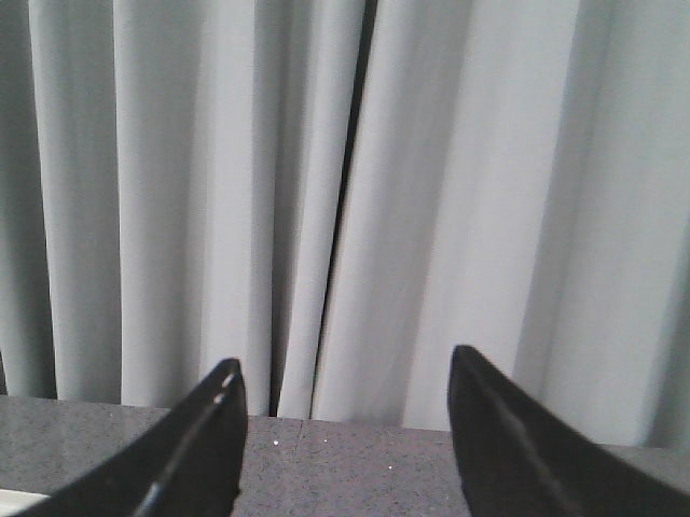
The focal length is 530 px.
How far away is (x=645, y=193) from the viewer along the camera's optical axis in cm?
60.2

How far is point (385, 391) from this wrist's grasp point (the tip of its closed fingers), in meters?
0.593

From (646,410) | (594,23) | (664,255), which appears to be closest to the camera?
(594,23)

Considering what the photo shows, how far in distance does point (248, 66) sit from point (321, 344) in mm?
329

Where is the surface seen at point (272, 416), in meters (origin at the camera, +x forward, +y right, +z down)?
(0.675, -0.088, 0.216)

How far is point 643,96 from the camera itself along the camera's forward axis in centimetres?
58.5

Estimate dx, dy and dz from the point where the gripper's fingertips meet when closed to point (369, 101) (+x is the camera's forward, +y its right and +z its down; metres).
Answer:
(0.455, 0.027, -0.187)

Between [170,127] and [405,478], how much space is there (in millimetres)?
467

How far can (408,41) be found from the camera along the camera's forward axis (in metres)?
0.558

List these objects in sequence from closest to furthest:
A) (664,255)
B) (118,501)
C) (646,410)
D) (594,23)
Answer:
(118,501)
(594,23)
(664,255)
(646,410)

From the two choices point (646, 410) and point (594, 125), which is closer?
point (594, 125)

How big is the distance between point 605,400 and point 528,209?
0.893ft

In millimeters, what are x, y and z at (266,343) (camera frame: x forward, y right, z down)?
(651, -92, 119)

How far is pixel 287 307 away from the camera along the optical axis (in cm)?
64.5

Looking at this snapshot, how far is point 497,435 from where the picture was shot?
3.27 inches

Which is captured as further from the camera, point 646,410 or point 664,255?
point 646,410

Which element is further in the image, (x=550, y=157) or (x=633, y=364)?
(x=633, y=364)

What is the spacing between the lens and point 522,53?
1.855 feet

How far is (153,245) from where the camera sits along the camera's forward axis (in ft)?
2.067

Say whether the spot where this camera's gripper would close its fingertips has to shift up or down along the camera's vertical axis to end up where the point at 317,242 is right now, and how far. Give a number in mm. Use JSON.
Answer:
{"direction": "up", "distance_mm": 36}

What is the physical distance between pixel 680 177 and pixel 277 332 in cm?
49.1

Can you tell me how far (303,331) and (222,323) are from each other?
10.1 centimetres

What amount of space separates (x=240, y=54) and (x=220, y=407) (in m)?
0.524

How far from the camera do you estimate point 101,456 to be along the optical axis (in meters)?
0.572

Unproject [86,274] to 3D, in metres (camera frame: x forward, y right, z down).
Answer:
(0.667, -0.318, 0.035)

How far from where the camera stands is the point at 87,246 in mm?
660

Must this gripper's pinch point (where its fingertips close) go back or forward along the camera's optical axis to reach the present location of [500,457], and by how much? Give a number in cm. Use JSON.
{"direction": "back", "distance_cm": 3.5}
